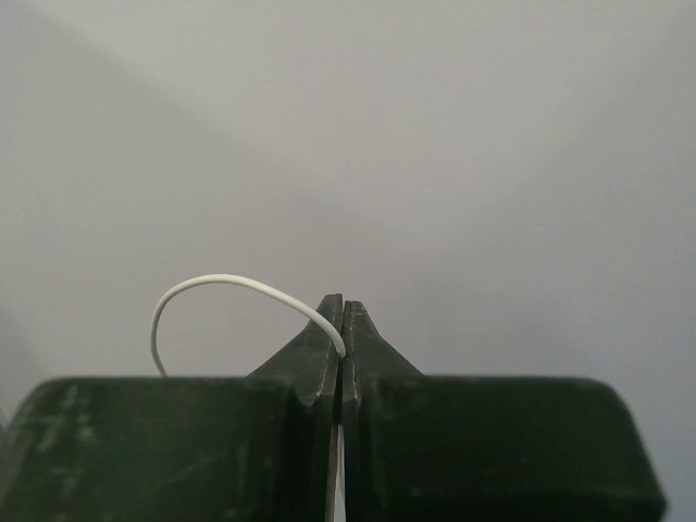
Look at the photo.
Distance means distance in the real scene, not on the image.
(1) Measure the straight-line distance from pixel <523, 339> to pixel <415, 119>.
Solution: 0.185 m.
(2) Give me the depth of pixel <250, 115>.
Solution: 0.324 m.
(3) What is the distance between the camera and pixel <665, 307>?
Solution: 0.288 m.
(4) What distance separates pixel <580, 367> from the camera?
Solution: 0.323 m.
(5) From where this photo was taken, how far away is pixel <523, 339>?
Solution: 0.328 m.
